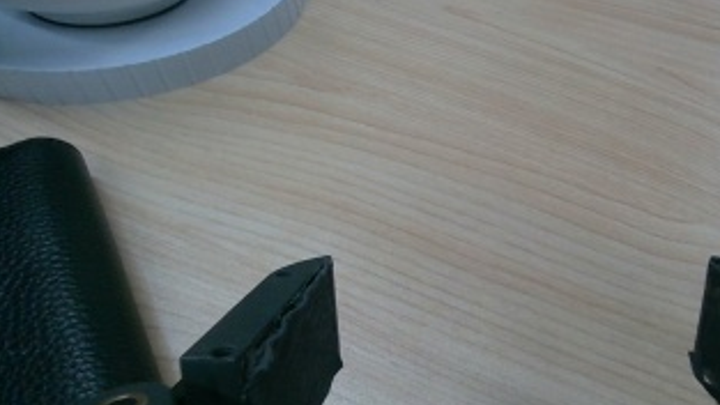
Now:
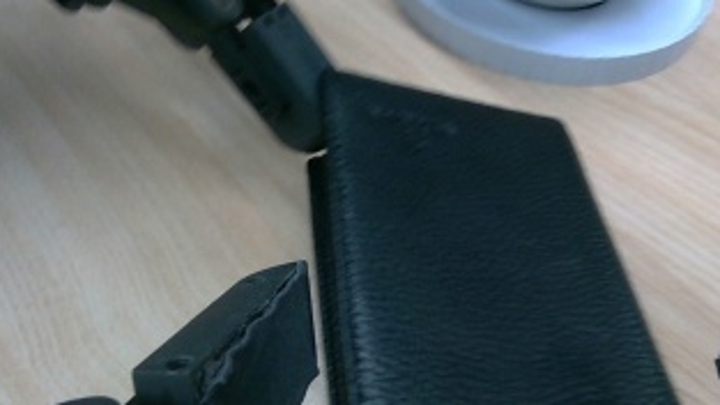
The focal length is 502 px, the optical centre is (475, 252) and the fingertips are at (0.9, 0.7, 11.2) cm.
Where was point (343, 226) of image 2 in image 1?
out of view
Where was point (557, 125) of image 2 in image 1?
[49, 142]
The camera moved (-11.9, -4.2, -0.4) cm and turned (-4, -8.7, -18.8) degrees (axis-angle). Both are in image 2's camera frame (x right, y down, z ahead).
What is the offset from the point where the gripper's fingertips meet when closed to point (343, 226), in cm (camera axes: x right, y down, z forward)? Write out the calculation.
In image 1: out of view, so can't triangulate
Depth by eye ≈ 12.5 cm
Right of the camera = (x - centre x) × depth / focal length = (343 - 475) × 12.5 / 502 = -3.3 cm
Down from the camera = (y - centre y) × depth / focal length = (226 - 252) × 12.5 / 502 = -0.6 cm
From the fingertips = (right, down, depth) - fingertips = (-3.3, -0.6, 12.5) - (0.9, 0.7, 11.2) = (-4.2, -1.3, 1.3) cm
Between the fingers? no
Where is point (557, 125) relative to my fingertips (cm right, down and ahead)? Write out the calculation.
In image 1: (49, 142)
Lens distortion: small
Without the rotation = (49, 142) rotated by (4, 8.7, 18.8) degrees = (213, 7)
Parallax in x = 213 - 557 = -344 px
Pixels from centre = 213 - 475 = -262 px
Depth = (focal length × move right - pixels from centre × move ahead) / parallax = (502 × (-11.9) - (-262) × (-0.4)) / (-344) = (-5973.8 - 104.8) / (-344) = -6078.6 / (-344) = 17.7 cm
Right of the camera = (x - centre x) × depth / focal length = (557 - 475) × 17.7 / 502 = 2.9 cm
Down from the camera = (y - centre y) × depth / focal length = (125 - 252) × 17.7 / 502 = -4.5 cm
From the fingertips = (right, down, depth) - fingertips = (2.9, -4.5, 17.7) - (0.9, 0.7, 11.2) = (2.0, -5.2, 6.5) cm
Between the fingers? no
